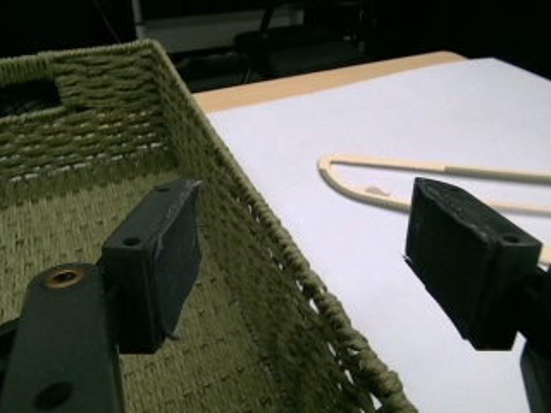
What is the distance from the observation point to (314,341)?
15.7cm

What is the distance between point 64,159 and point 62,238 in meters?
0.097

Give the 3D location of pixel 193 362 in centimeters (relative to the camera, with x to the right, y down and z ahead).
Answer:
(-5.1, 9.8, 23.5)

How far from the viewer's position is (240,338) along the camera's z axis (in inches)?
9.80

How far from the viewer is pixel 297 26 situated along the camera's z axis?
1.426m

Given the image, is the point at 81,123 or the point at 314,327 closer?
the point at 314,327

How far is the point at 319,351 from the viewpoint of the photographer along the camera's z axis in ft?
0.507

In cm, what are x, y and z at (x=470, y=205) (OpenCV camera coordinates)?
(4.8, 0.0, 9.0)

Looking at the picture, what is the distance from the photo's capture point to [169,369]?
232mm

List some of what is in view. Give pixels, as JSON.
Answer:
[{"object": "hanger", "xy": [486, 183]}]

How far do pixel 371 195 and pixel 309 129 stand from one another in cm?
13.9

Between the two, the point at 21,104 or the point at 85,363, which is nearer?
the point at 85,363

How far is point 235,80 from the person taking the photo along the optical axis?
6.369 ft

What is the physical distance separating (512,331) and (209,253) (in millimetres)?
245

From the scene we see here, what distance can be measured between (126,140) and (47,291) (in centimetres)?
34.5

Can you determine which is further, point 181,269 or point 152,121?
point 152,121

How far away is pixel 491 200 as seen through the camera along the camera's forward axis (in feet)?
1.221

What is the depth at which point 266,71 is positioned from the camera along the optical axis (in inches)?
46.26
